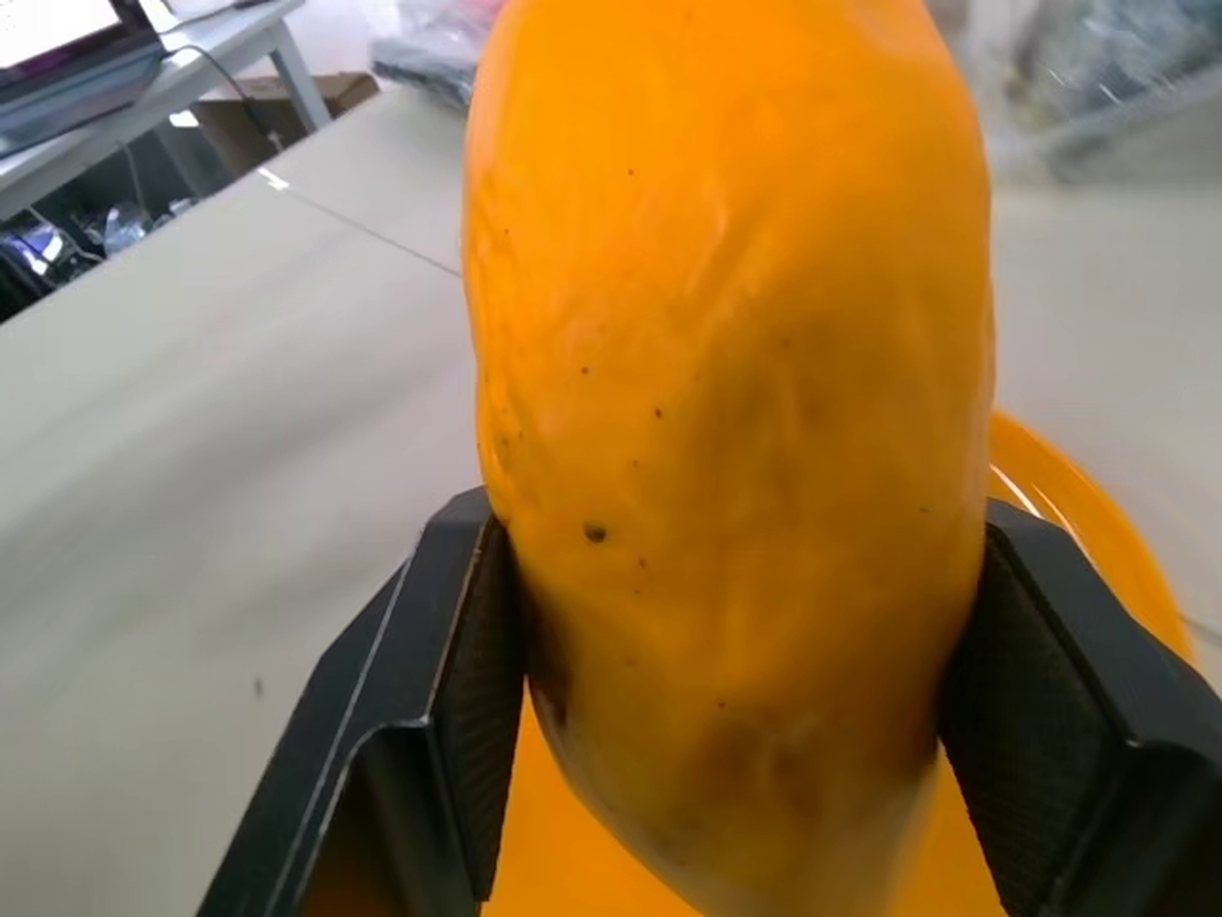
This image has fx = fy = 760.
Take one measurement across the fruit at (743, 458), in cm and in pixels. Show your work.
Actual size ≈ 4.5 cm
Endpoints: (482, 458), (988, 458)
Apparent size = 988 - 482 = 506 px
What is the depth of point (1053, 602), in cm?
6.3
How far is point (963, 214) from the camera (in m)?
0.06
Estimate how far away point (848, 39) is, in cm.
5.7
